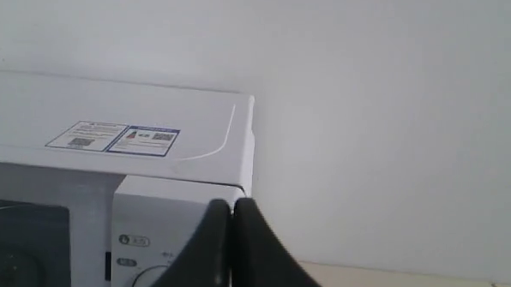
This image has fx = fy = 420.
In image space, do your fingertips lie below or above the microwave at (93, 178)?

below

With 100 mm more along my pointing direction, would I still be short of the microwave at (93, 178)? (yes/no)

yes

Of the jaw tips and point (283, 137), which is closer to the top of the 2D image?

point (283, 137)

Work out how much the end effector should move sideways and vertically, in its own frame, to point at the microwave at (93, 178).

left by 93 mm; down by 66 mm

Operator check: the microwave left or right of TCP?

left

